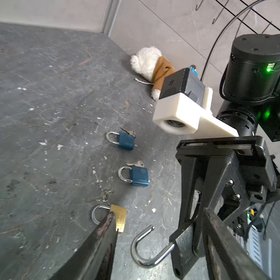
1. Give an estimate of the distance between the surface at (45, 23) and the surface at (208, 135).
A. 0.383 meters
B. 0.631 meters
B
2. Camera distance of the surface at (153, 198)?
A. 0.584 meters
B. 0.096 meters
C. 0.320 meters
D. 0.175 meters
C
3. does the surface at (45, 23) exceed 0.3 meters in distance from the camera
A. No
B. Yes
B
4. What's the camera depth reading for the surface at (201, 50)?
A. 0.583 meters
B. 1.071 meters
A
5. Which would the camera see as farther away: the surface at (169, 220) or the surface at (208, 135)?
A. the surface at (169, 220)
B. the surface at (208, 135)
A
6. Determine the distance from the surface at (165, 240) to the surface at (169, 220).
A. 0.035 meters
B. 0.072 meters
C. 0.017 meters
A
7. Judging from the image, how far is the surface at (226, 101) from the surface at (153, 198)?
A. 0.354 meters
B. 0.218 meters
B
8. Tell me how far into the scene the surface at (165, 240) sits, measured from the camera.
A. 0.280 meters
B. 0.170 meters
A
